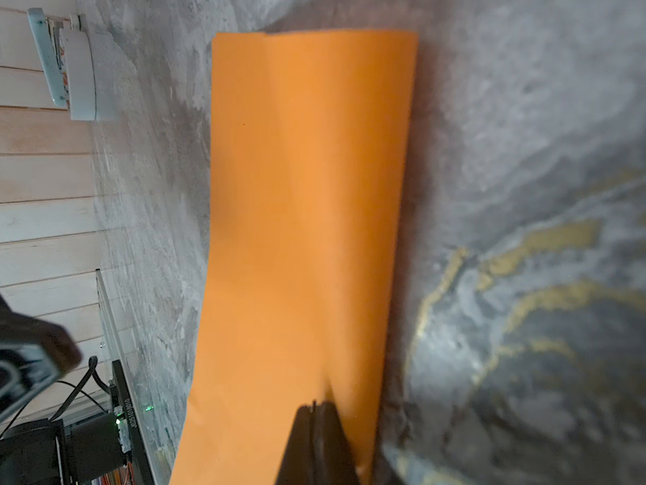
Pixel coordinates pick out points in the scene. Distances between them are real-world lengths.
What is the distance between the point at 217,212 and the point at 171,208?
7.6cm

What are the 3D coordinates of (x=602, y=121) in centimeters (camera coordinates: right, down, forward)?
(3.4, -1.4, 4.3)

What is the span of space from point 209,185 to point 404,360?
0.353 feet

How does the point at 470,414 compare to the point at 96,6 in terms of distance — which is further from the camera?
the point at 96,6

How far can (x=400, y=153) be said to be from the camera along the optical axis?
2.66 inches

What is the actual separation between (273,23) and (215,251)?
0.083 metres

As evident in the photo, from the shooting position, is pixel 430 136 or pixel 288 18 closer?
pixel 430 136

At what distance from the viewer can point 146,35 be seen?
195 mm

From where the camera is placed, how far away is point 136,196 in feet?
0.900

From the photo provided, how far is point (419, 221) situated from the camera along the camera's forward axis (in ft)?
0.220

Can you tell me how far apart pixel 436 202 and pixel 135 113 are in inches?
9.60

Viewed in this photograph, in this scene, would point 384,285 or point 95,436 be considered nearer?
point 384,285

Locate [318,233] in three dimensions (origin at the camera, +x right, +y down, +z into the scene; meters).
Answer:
(-0.001, -0.002, 0.085)

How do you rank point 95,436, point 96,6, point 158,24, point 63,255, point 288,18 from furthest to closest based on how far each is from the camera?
point 63,255
point 95,436
point 96,6
point 158,24
point 288,18

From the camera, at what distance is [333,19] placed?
0.076 m

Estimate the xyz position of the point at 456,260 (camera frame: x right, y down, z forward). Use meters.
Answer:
(0.023, 0.003, 0.062)

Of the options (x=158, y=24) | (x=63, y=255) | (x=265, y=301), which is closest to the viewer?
(x=265, y=301)

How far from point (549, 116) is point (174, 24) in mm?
164

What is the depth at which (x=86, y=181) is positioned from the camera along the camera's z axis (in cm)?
58.4

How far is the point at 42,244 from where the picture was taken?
23.15 inches

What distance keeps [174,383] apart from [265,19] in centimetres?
23.4

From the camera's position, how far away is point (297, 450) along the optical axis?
79 millimetres

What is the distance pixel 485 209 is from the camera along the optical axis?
5.7 cm
